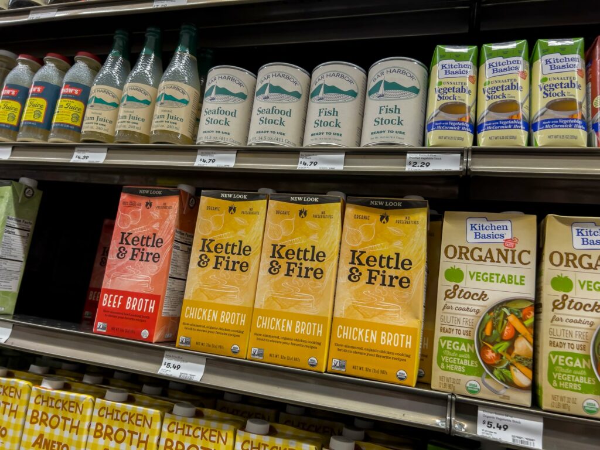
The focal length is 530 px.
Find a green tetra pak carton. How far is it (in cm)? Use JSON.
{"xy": [558, 93], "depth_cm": 60.7}
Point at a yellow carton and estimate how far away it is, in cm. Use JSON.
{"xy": [379, 290], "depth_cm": 61.2}
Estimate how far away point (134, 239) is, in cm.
72.0
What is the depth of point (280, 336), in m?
0.626
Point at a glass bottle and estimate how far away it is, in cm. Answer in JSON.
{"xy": [177, 95], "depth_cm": 73.9}
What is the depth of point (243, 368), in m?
0.618
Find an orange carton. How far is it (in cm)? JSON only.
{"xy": [296, 281], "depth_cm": 63.8}
